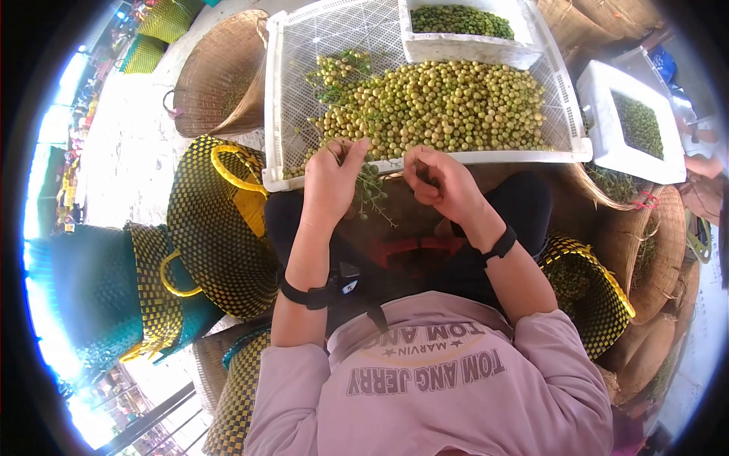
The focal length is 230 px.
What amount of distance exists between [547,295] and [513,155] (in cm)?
30.9

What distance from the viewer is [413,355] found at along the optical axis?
0.22m

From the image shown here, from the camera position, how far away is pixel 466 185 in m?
0.27

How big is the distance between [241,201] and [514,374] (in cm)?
129.3

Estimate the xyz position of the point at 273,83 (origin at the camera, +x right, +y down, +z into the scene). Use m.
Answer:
(-0.302, -0.422, 0.483)

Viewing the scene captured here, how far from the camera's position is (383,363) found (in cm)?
22.2

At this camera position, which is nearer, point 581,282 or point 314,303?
point 314,303

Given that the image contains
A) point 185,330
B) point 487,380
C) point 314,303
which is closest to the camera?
point 487,380

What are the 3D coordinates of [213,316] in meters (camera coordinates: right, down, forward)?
(-0.787, 0.367, 0.823)

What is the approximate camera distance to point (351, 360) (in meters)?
0.24

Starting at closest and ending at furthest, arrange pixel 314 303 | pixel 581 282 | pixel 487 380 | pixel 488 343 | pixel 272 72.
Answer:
pixel 487 380
pixel 488 343
pixel 314 303
pixel 272 72
pixel 581 282

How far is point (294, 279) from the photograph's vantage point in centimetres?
28.1

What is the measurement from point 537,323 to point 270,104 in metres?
0.73

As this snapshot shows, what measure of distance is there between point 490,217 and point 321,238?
0.22 metres

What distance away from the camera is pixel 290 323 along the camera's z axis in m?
0.30

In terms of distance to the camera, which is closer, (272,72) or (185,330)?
(272,72)

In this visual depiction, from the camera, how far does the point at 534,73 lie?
1.335ft

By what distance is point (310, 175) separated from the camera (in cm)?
26.3

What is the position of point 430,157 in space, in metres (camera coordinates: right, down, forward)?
(0.059, -0.100, 0.276)

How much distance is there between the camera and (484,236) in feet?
0.98

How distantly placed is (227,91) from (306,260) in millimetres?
1244

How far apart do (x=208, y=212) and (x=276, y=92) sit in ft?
2.50
